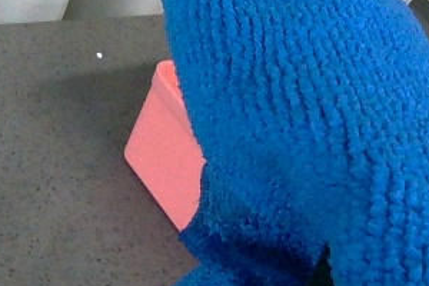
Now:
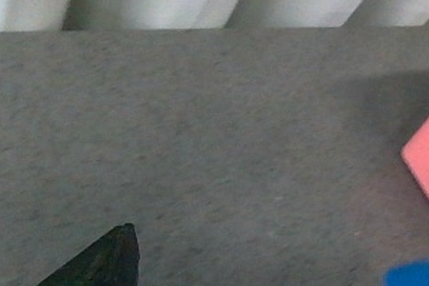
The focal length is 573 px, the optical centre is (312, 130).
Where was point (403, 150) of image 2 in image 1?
[125, 151]
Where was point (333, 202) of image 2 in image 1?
[21, 222]
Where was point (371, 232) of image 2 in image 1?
[72, 249]
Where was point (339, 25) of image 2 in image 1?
[53, 19]
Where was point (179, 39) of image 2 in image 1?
out of view
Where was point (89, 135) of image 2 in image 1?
out of view
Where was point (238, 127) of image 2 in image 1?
out of view
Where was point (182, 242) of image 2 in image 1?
out of view
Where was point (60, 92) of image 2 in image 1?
out of view
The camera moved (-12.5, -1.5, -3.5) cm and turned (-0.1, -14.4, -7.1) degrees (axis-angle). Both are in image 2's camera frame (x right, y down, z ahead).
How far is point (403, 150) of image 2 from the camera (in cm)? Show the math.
In image 1: (125, 151)
Lens distortion: small
Corrected for the turn = (125, 151) rotated by (0.1, 14.4, 7.1) degrees = (274, 136)
Parallax in x = 274 - 403 = -129 px
Pixels from centre = 274 - 312 = -38 px
Depth = (focal length * move right - pixels from centre * move ahead) / parallax = (573 * (-12.5) - (-38) * (-3.5)) / (-129) = (-7162.5 - 133) / (-129) = -7295.5 / (-129) = 56.6 cm
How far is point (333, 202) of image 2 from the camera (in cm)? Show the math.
In image 1: (21, 222)
Lens distortion: small
Corrected for the turn = (21, 222) rotated by (0.1, 14.4, 7.1) degrees = (176, 188)
Parallax in x = 176 - 333 = -157 px
Pixels from centre = 176 - 312 = -136 px
Depth = (focal length * move right - pixels from centre * move ahead) / parallax = (573 * (-12.5) - (-136) * (-3.5)) / (-157) = (-7162.5 - 476) / (-157) = -7638.5 / (-157) = 48.7 cm
